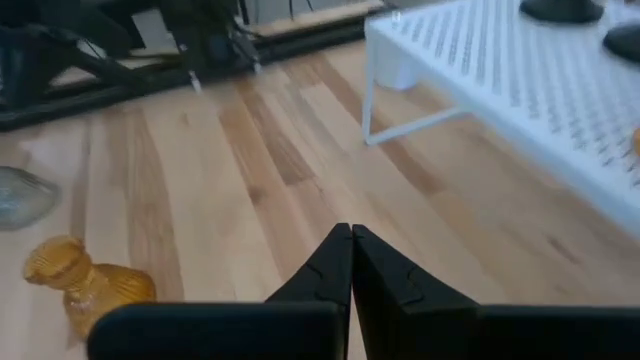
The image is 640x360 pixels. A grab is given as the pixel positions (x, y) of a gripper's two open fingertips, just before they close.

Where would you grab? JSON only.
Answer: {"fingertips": [[59, 312], [100, 243]]}

